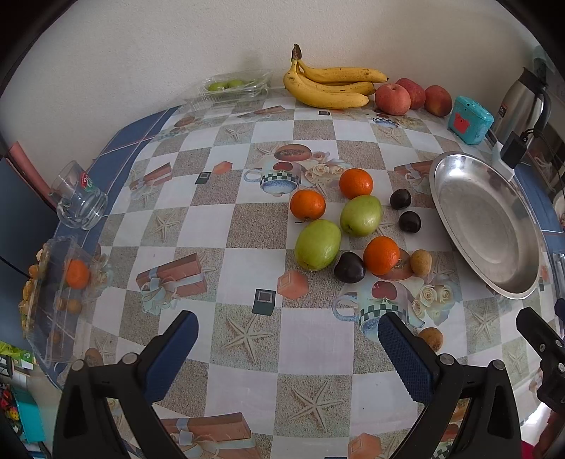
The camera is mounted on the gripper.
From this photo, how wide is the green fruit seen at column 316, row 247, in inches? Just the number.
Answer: 1.5
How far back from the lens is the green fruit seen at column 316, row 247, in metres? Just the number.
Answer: 0.185
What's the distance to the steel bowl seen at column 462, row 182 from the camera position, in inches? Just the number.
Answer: 9.7
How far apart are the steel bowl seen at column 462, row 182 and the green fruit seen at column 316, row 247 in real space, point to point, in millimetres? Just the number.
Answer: 278
